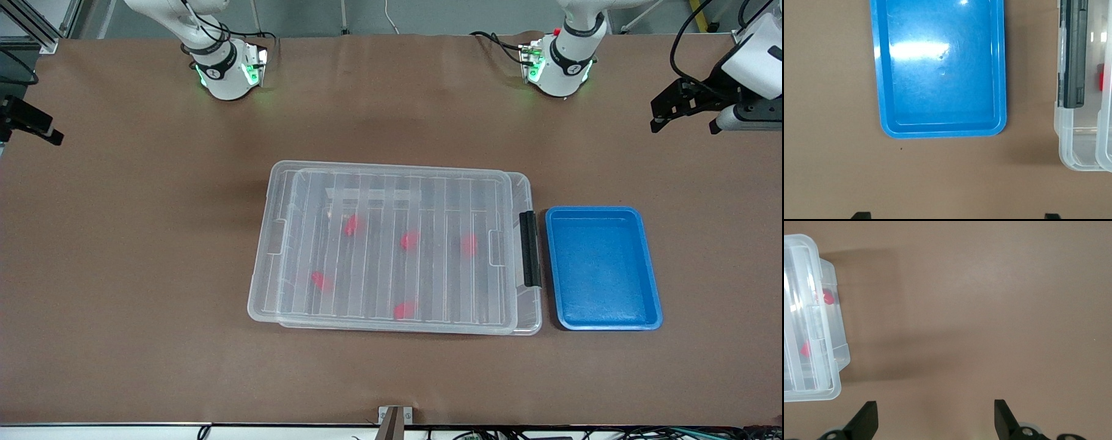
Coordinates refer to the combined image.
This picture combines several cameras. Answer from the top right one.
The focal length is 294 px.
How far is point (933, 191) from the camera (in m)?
0.665
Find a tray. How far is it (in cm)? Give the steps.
Pixel: (940, 64)
Edge pixels: (874, 56), (1005, 50)
Size in pixels = √((1005 - 874)² + (56 - 50)²) = 131 px
True size ≈ 26.4 cm
Depth = focal length × true size / size in pixels = 294 × 26.4 / 131 = 59.2 cm
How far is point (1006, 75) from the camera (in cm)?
61.9
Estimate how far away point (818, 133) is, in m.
0.649
